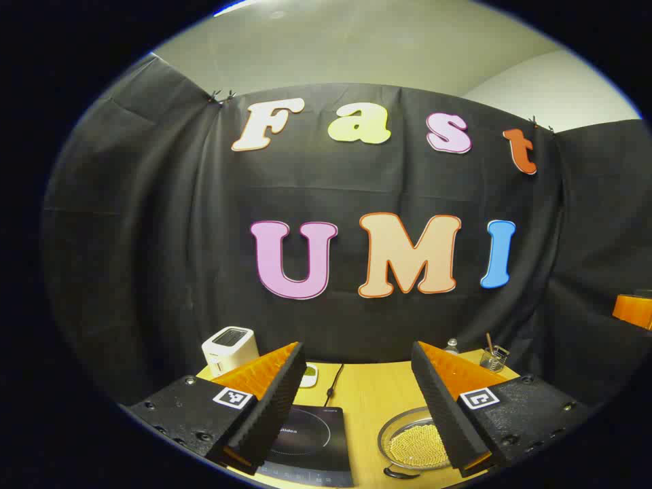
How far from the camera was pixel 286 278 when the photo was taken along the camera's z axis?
0.748 metres

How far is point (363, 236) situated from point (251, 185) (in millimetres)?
479

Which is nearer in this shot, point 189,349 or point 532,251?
point 532,251

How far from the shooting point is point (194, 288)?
803mm

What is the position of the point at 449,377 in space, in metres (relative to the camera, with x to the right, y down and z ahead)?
(0.059, 0.077, 0.077)

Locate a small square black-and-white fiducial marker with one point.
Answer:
[232, 396]

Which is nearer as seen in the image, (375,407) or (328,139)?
(375,407)

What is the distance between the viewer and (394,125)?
2.324 ft

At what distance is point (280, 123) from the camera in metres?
0.786

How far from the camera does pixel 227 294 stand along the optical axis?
787 mm

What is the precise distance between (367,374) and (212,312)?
0.674 meters

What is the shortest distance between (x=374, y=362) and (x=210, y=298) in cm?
72.2

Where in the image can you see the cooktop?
(311, 438)

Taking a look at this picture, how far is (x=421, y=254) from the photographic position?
2.233 feet

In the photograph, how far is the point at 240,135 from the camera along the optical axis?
81.0 cm

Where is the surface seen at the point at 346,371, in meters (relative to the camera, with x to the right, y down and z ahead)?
(0.056, 0.514, 0.654)

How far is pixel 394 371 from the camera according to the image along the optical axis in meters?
0.635

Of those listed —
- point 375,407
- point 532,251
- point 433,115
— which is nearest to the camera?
point 375,407

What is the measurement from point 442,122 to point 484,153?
0.232m
